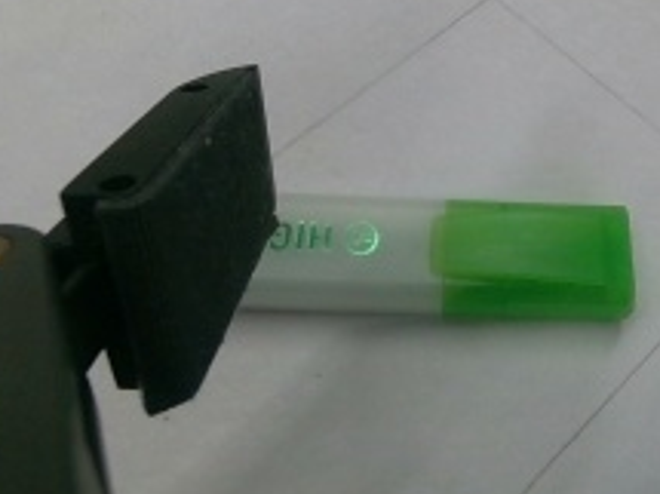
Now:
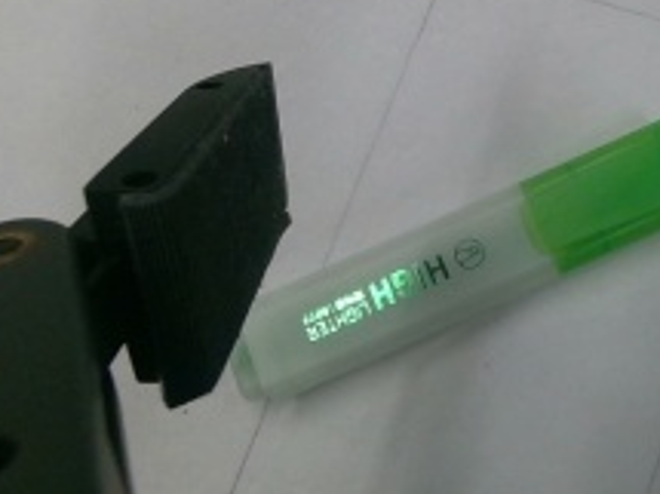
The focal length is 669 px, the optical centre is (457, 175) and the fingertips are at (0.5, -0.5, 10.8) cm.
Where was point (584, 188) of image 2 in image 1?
[508, 233]
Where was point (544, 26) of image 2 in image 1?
[547, 86]
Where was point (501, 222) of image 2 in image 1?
[409, 224]
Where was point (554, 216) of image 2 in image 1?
[464, 243]
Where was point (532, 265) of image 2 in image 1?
[420, 281]
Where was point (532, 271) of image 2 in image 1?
[418, 288]
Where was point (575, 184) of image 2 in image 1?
[501, 226]
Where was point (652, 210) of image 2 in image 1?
[570, 283]
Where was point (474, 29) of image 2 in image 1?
[481, 59]
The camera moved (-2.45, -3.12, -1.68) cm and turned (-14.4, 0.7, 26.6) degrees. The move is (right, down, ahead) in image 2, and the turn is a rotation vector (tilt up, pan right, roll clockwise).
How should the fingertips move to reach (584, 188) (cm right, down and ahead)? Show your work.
In image 1: (508, 233)
Lens distortion: small
With the camera's turn undone = (508, 233) rotated by (14.4, -0.7, -26.6) degrees = (483, 42)
Disparity in y = 42 − 188 = -146 px
Pixels from centre = 42 − 175 = -133 px
Depth = (focal length × move down − pixels from centre × move ahead) / disparity = (669 × (-3.12) − (-133) × (-1.68)) / (-146) = (-2087.28 − 223.44) / (-146) = -2310.72 / (-146) = 15.8 cm
Right of the camera = (x − centre x) × depth / focal length = (584 − 457) × 15.8 / 669 = 3.0 cm
Down from the camera = (y − centre y) × depth / focal length = (188 − 175) × 15.8 / 669 = 0.3 cm
Offset = (right, down, depth) − fingertips = (3.0, 0.3, 15.8) − (0.5, -0.5, 10.8) = (2.5, 0.8, 5.0) cm
Would closing now pinch that exact spot? no
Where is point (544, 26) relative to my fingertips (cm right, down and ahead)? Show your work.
In image 1: (547, 86)
Lens distortion: small
With the camera's turn undone = (547, 86) rotated by (14.4, -0.7, -26.6) degrees = (452, -121)
Disparity in y = -121 − 26 = -147 px
Pixels from centre = -121 − 175 = -296 px
Depth = (focal length × move down − pixels from centre × move ahead) / disparity = (669 × (-3.12) − (-296) × (-1.68)) / (-147) = (-2087.28 − 497.28) / (-147) = -2584.56 / (-147) = 17.6 cm
Right of the camera = (x − centre x) × depth / focal length = (544 − 457) × 17.6 / 669 = 2.3 cm
Down from the camera = (y − centre y) × depth / focal length = (26 − 175) × 17.6 / 669 = -3.9 cm
Offset = (right, down, depth) − fingertips = (2.3, -3.9, 17.6) − (0.5, -0.5, 10.8) = (1.8, -3.4, 6.8) cm
Would closing now pinch that exact spot? no
